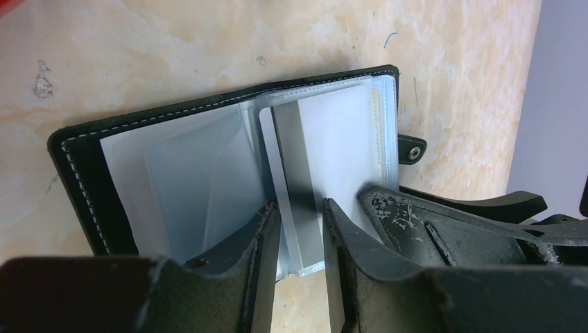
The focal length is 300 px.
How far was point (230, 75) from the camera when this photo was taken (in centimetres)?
12.7

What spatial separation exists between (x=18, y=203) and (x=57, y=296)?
0.268ft

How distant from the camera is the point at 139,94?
10.4 centimetres

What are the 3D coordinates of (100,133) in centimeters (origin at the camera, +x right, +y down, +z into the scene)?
(-6.3, -1.1, 9.5)

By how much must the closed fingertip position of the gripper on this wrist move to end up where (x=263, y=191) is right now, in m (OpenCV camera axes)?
(-0.016, -0.008, -0.012)

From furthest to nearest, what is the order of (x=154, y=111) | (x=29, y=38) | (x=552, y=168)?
1. (x=552, y=168)
2. (x=154, y=111)
3. (x=29, y=38)

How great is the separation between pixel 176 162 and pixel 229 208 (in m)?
0.031

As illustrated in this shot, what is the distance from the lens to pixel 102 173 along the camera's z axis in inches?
3.78

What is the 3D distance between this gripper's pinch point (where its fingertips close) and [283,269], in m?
0.033

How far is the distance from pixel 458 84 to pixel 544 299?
1.008 feet

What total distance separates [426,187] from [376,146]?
15.2 centimetres

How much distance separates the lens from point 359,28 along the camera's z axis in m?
0.177

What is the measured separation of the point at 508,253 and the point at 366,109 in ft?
0.312

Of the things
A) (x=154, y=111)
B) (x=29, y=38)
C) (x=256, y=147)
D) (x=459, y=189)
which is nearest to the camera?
(x=29, y=38)

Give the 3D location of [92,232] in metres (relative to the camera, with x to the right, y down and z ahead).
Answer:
(-0.068, 0.022, 0.098)

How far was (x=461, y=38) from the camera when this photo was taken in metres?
0.277

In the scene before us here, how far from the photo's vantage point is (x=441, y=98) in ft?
0.884

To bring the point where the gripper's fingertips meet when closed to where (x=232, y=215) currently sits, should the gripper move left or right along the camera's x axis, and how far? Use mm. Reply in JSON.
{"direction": "left", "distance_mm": 29}

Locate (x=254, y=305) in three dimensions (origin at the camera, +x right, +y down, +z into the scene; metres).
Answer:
(-0.010, 0.033, 0.070)

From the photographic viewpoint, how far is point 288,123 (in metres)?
0.131

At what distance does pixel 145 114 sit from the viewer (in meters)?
0.104

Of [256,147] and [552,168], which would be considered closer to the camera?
[256,147]

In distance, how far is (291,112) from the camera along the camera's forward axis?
0.427ft

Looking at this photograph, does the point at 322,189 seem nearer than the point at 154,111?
No

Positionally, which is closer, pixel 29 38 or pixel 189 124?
pixel 29 38

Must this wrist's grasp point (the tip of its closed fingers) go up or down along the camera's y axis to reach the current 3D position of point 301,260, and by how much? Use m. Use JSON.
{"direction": "down", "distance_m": 0.029}
